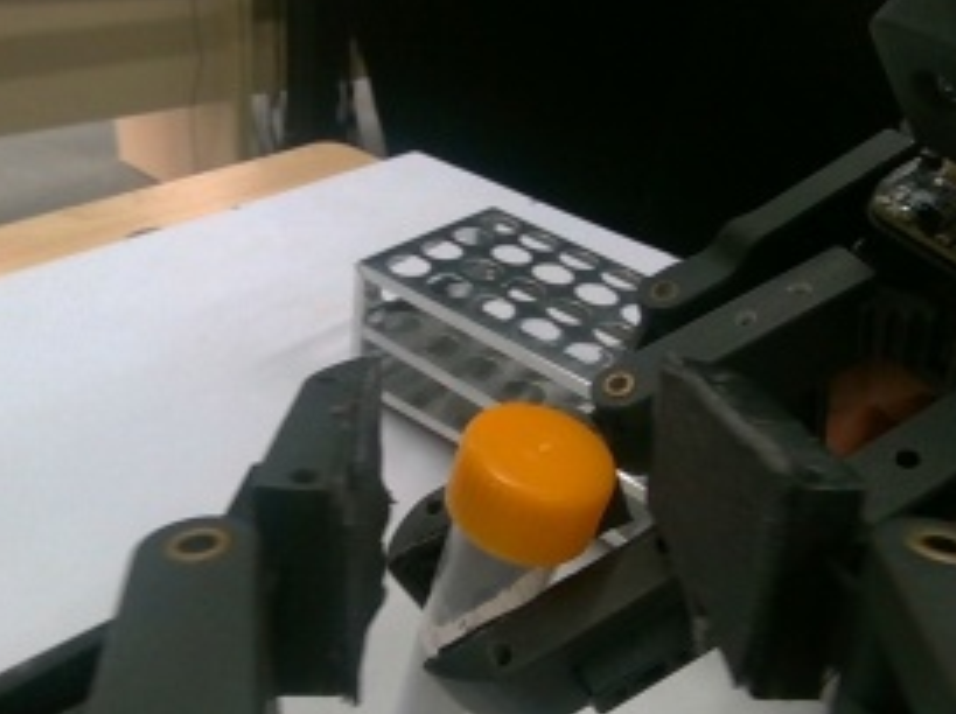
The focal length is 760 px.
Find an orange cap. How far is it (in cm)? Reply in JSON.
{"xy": [530, 484], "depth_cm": 9.4}
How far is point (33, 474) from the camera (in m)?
0.309
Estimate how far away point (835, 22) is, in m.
0.893
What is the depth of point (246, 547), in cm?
7.1
